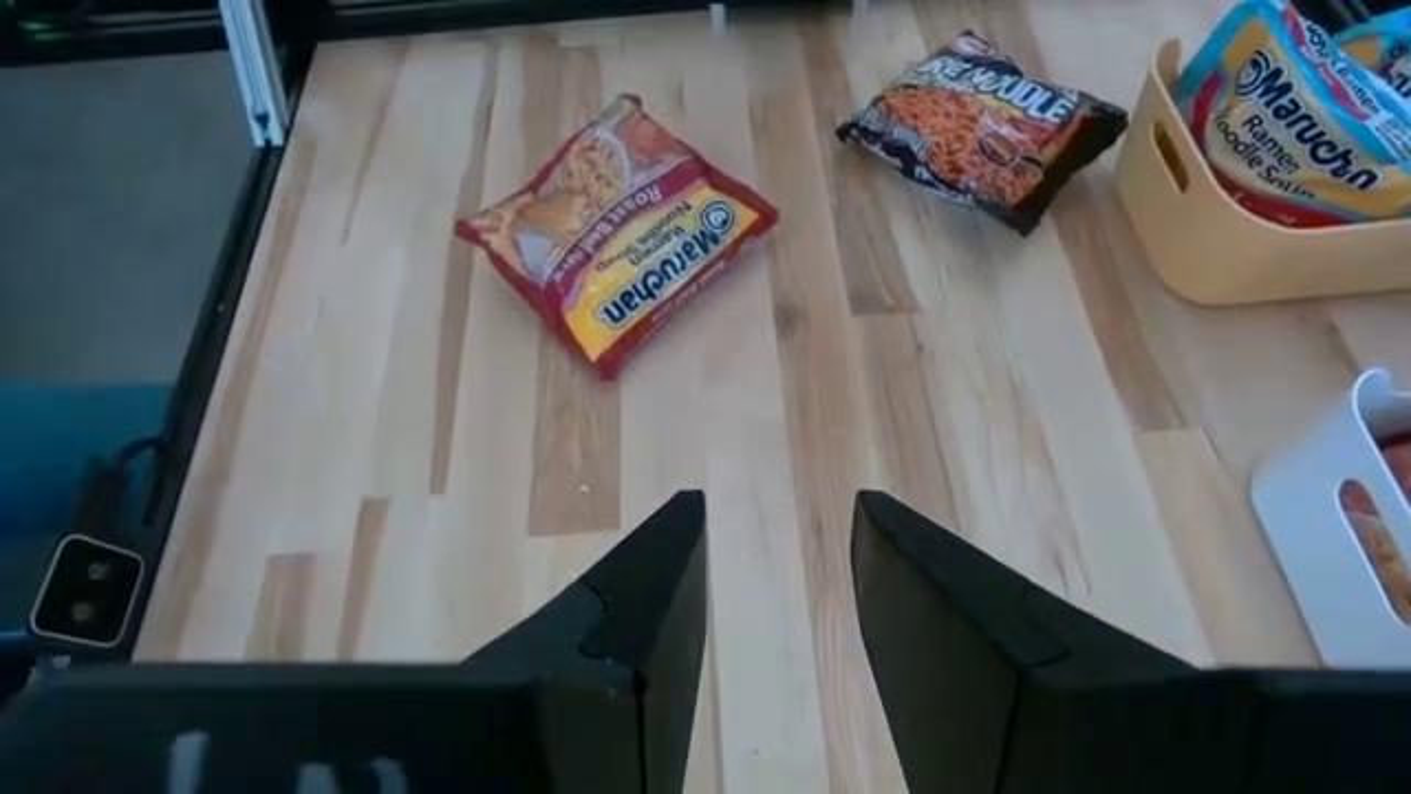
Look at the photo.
breadth of the red-orange Maruchan packet at (629,221) (cm):
13
